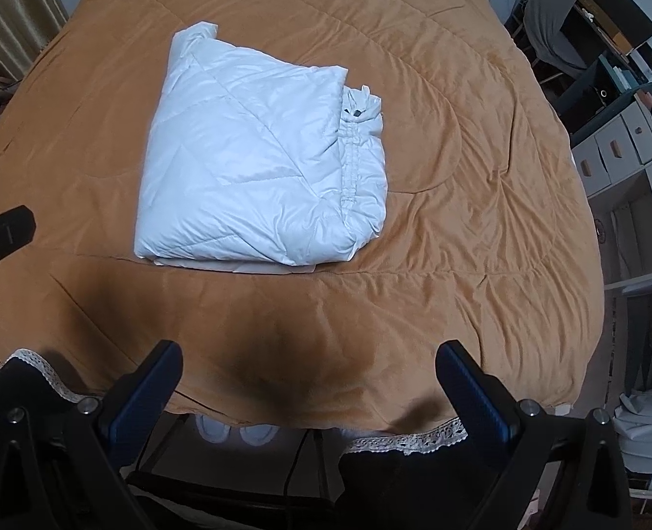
Determine whether the point at x=287, y=281 or the point at x=192, y=127 is closer to the camera.
(A) the point at x=287, y=281
(B) the point at x=192, y=127
Answer:
B
What's the depth of the point at x=337, y=254 in this frame?
(A) 67.9 cm
(B) 31.5 cm
(C) 14.6 cm
Answer:
B
Looking at this photo, what's the depth of the point at x=299, y=484?
(A) 80.0 cm
(B) 56.6 cm
Answer:
A
At what distance from the camera does the point at x=493, y=268 appear?
(A) 66.7 cm
(B) 43.7 cm
Answer:
B
quick q: the point at x=295, y=231 under 54 cm from the cam?
(A) Yes
(B) No
Answer:
A
How far from the point at x=192, y=127 is the point at x=299, y=484?
(A) 102.7 cm
(B) 50.9 cm
Answer:
A
From where this photo was taken, how far away is the point at x=50, y=245?
(A) 16.9 cm
(B) 32.8 cm
Answer:
B
Q: distance between the point at x=50, y=245 and the point at x=287, y=281?
(A) 39.9 cm
(B) 20.2 cm
(C) 5.2 cm
(D) 10.2 cm
Answer:
A
